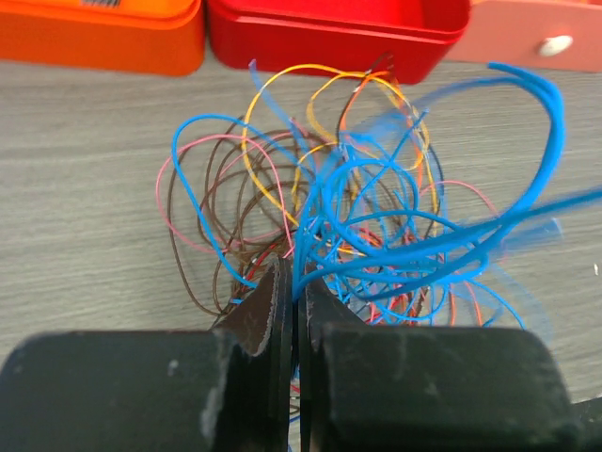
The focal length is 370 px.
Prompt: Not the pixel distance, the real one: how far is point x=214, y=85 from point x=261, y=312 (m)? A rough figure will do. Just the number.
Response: 0.23

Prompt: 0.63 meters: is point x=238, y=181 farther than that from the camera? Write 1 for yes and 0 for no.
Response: 0

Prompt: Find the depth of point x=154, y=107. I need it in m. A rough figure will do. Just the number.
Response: 0.26

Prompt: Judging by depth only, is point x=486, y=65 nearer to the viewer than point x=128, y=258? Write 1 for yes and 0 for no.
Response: 0

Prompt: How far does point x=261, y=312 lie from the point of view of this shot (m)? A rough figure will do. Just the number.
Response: 0.09

